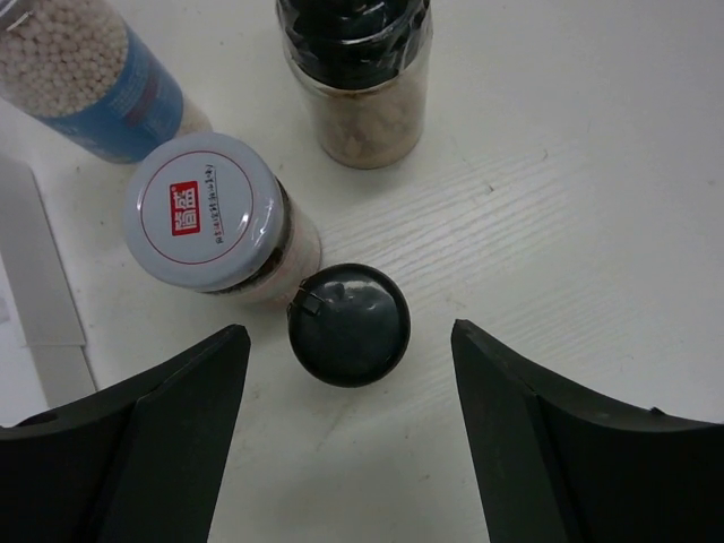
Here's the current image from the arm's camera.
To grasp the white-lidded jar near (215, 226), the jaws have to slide left.
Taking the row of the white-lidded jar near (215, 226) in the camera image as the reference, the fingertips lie below it.
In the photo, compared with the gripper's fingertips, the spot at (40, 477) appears lower.
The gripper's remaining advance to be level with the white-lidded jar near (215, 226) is 0.039 m.
